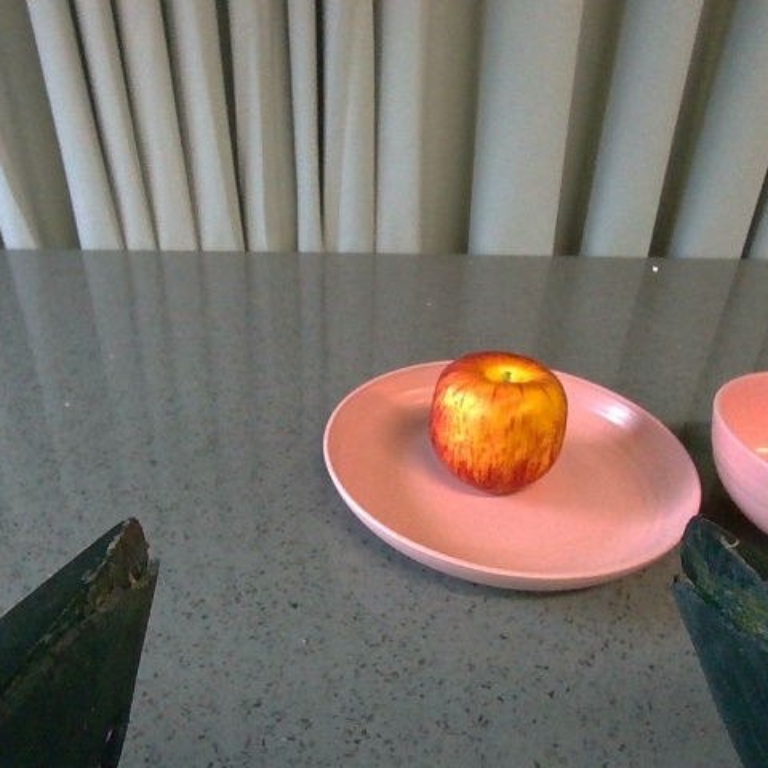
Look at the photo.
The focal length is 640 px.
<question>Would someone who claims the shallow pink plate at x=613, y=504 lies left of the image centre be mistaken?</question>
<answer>yes</answer>
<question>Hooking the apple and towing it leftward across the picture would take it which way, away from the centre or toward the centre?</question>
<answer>toward the centre</answer>
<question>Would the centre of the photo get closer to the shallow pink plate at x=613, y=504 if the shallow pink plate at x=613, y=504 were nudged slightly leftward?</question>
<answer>yes</answer>
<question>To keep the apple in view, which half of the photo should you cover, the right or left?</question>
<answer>left</answer>
